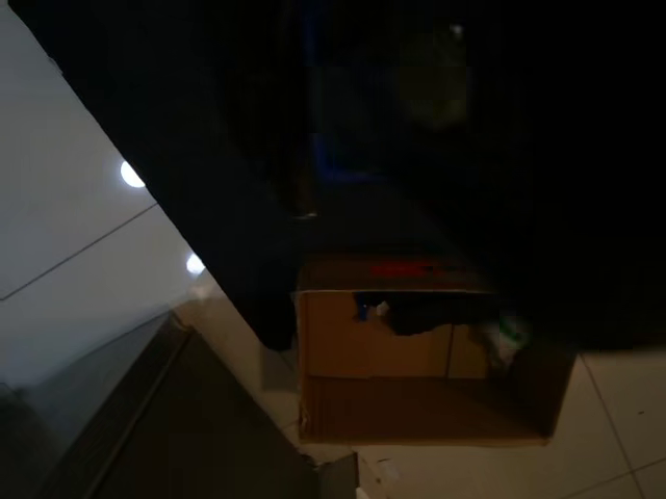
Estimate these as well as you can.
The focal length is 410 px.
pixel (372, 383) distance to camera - 77.4 centimeters.
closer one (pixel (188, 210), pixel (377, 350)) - Pixel (188, 210).
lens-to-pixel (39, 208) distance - 66.0 centimeters.
